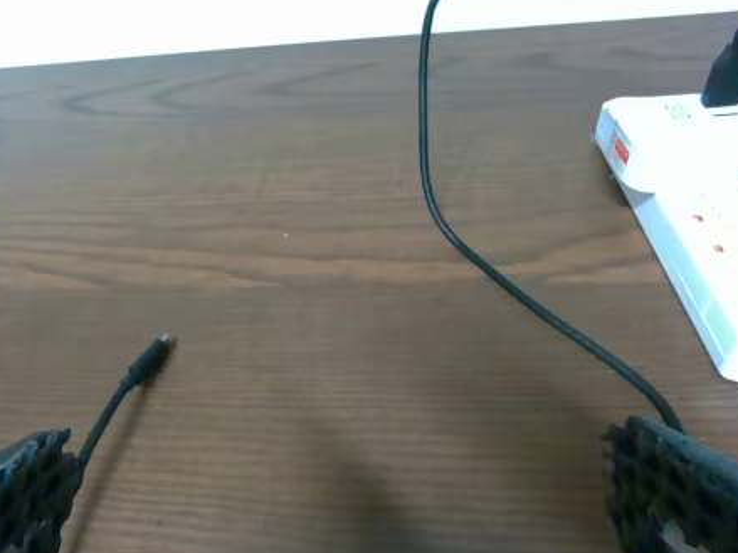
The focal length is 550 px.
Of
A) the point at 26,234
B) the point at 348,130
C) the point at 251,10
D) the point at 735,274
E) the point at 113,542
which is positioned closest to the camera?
the point at 113,542

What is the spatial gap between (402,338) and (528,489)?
0.086 m

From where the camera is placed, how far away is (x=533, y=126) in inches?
15.28

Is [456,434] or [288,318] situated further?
[288,318]

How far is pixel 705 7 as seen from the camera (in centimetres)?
51.5

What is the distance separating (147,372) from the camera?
0.250 metres

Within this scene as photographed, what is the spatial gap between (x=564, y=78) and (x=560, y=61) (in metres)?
0.030

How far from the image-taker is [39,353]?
0.268m

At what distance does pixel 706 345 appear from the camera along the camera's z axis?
24.7cm

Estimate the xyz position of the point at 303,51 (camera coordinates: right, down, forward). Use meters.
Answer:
(-0.064, -0.219, 0.527)

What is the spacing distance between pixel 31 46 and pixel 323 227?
0.467m

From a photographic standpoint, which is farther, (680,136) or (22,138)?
(22,138)

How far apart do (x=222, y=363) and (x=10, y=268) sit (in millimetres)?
172

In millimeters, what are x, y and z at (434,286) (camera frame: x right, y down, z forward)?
(33, 5, 283)

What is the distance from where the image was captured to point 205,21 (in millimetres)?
542

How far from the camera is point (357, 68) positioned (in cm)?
48.5

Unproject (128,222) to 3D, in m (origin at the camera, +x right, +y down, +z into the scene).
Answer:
(-0.157, -0.035, 0.345)

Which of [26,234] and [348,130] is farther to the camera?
[348,130]

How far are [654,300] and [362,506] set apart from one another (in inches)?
6.65

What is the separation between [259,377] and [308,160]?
0.185 metres

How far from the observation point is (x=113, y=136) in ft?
1.418

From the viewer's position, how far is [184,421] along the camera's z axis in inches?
9.21

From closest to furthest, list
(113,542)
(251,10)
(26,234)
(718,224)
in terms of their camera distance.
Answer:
(113,542)
(718,224)
(26,234)
(251,10)
